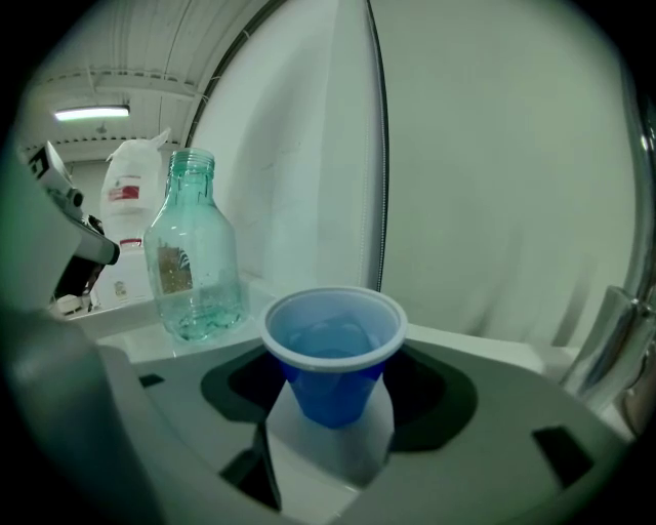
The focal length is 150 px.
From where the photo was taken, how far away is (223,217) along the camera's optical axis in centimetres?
17.5

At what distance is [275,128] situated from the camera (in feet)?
0.679

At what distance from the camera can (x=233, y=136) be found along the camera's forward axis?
13.13 inches

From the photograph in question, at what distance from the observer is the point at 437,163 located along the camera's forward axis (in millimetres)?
200

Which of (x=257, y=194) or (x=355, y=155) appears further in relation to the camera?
(x=257, y=194)

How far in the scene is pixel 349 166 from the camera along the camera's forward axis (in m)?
0.190

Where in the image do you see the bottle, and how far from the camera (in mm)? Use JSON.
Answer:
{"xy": [192, 255], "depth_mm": 139}

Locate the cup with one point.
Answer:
(334, 355)

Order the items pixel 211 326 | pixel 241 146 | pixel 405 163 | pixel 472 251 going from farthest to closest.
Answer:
pixel 241 146
pixel 405 163
pixel 472 251
pixel 211 326

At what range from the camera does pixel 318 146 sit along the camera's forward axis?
15.9 centimetres

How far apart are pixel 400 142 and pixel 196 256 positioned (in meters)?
0.364

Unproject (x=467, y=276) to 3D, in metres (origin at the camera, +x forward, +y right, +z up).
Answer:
(0.194, 0.215, -0.024)

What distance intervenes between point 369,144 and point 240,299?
1.034ft

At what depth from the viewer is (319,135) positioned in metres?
0.157

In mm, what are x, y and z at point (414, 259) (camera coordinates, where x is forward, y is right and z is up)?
(244, 143, 2)

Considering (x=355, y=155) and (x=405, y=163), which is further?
(x=405, y=163)

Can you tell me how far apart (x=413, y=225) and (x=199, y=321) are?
34.6 centimetres

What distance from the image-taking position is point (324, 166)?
0.162 meters

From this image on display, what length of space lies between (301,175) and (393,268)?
212 millimetres
